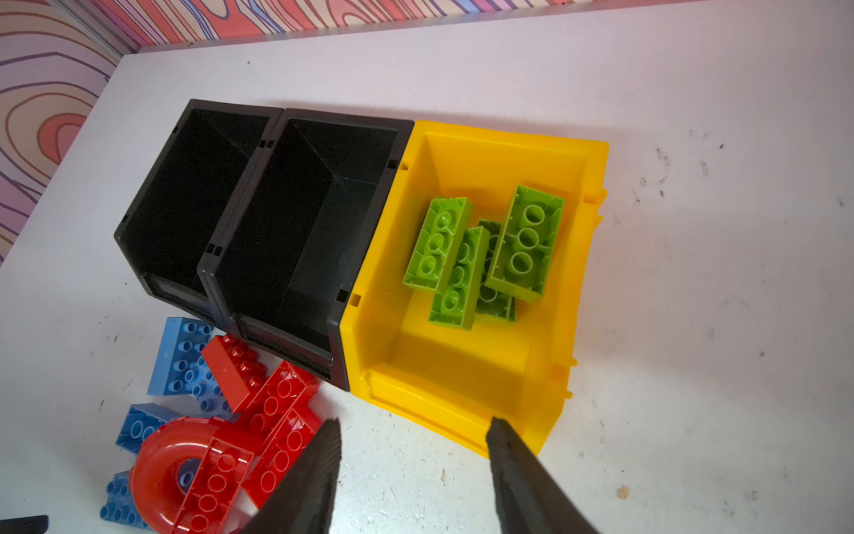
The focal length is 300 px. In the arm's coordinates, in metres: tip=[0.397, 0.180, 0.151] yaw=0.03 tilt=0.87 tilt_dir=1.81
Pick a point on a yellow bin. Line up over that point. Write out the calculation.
Yellow bin: at (595, 184)
Spot straight below the gripper: (455, 418)
Error right in the image ≈ 0.089 m
Error up in the image ≈ 0.115 m
Image right, in the arm's axes = (cos(yaw), sin(yaw)) = (cos(0.03), sin(0.03)) = (1.000, 0.030)
Image up, in the arm's axes = (-sin(yaw), cos(yaw)) = (-0.030, 1.000)
Move = error right * image right + error up * image up = 0.089 * (1.000, 0.030) + 0.115 * (-0.030, 1.000) = (0.086, 0.118) m
Target = tip + move = (0.397, 0.180) + (0.086, 0.118) = (0.483, 0.298) m
Length of the move = sqrt(0.086^2 + 0.118^2) = 0.146 m
Lined up to begin with (within 0.02 m)? 0.146 >= 0.02, so no
